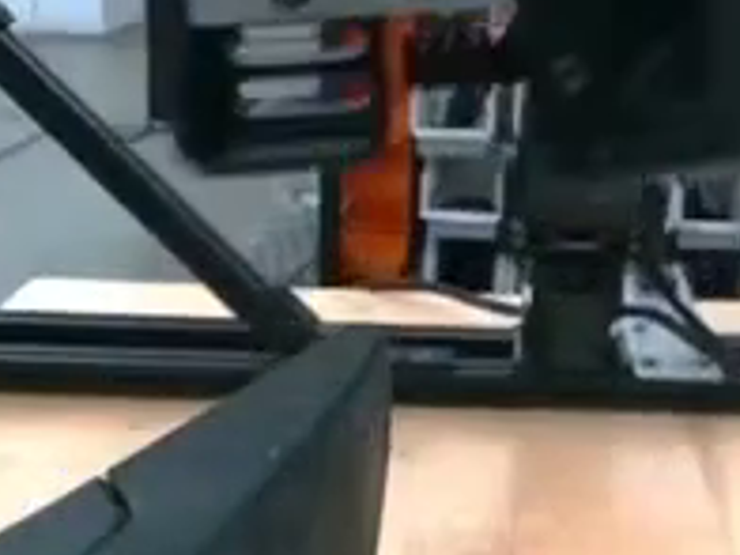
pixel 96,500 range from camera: 77 mm
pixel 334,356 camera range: 99 mm
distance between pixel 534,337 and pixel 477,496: 125 mm
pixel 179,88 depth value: 191 mm
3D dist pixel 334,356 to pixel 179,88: 101 mm
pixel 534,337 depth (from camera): 673 mm
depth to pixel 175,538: 70 mm
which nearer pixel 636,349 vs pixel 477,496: Pixel 477,496
